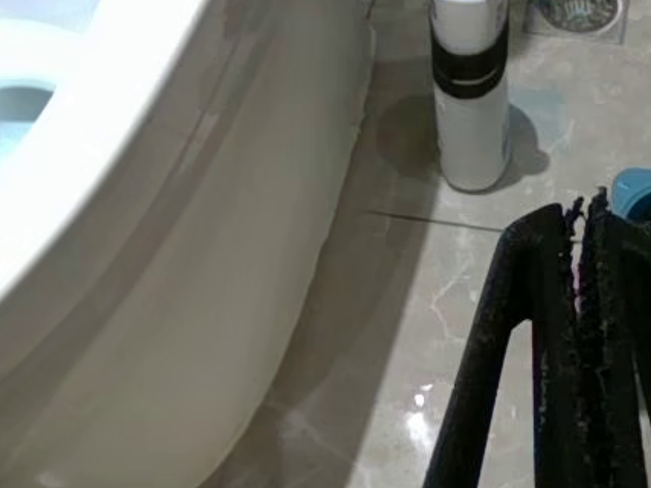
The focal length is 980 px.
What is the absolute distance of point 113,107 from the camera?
43.5cm

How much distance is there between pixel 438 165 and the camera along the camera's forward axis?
89.9cm

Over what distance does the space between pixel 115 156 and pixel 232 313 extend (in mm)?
314

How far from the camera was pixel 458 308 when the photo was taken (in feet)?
2.683

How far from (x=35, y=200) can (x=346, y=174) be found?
0.512m

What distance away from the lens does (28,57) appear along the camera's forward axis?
2.213 ft

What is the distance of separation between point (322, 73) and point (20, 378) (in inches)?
17.41

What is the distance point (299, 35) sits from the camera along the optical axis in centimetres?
75.6

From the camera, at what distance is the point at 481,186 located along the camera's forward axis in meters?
0.869

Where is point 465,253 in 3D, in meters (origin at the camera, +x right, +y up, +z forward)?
(0.124, -0.009, 0.845)

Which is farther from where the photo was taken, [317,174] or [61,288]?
[317,174]

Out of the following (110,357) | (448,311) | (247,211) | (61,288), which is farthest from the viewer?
(448,311)

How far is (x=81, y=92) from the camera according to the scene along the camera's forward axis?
441 mm

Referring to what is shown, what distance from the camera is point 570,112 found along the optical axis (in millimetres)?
913

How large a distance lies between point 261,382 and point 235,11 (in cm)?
36.7

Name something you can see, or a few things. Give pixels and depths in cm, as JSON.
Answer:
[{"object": "white cleaner bottle", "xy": [473, 66], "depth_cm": 73.9}]

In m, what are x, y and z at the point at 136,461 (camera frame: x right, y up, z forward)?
(-0.127, -0.150, 0.695)

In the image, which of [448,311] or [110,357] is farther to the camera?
[448,311]
